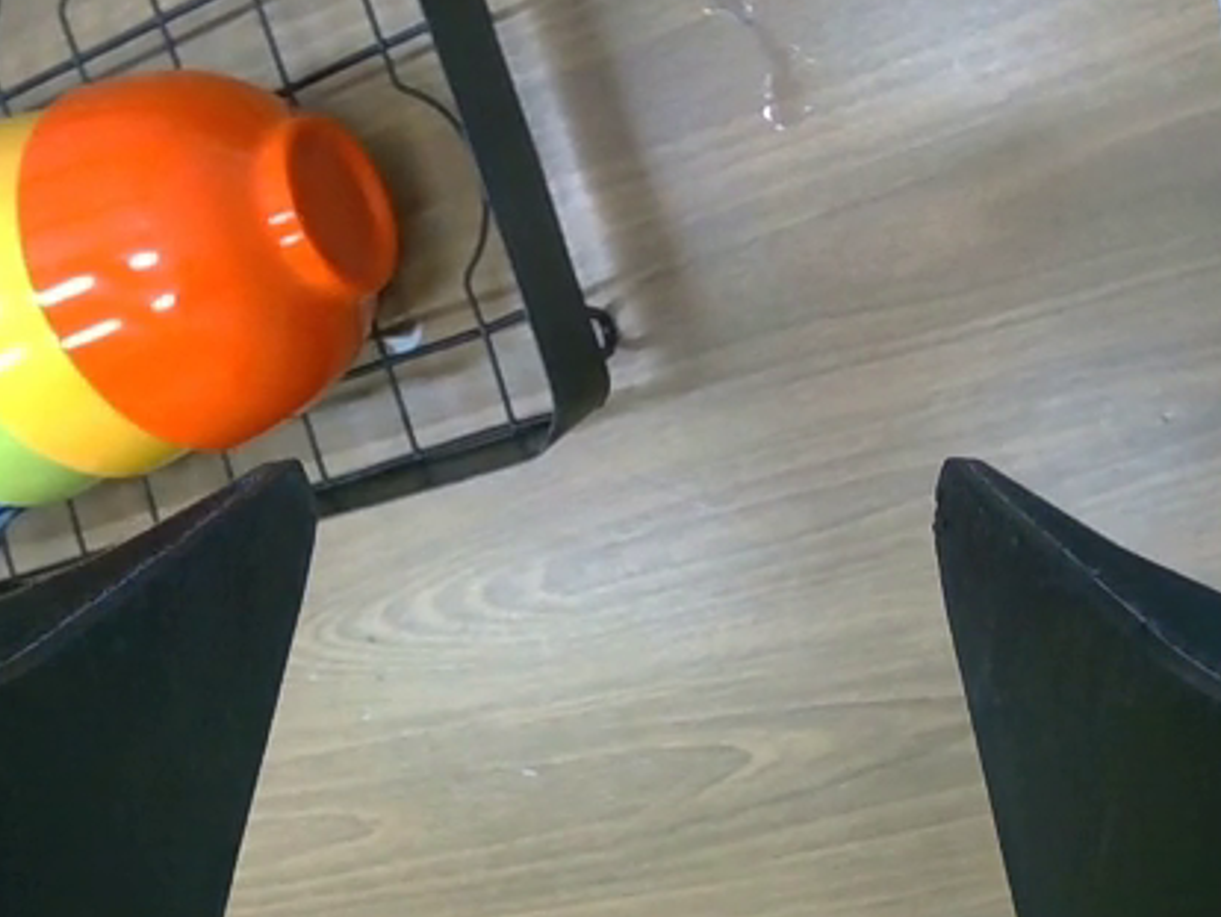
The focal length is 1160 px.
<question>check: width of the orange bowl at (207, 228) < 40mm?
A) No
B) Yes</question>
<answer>A</answer>
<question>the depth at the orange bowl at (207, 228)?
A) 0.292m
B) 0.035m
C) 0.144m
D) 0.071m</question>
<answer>A</answer>
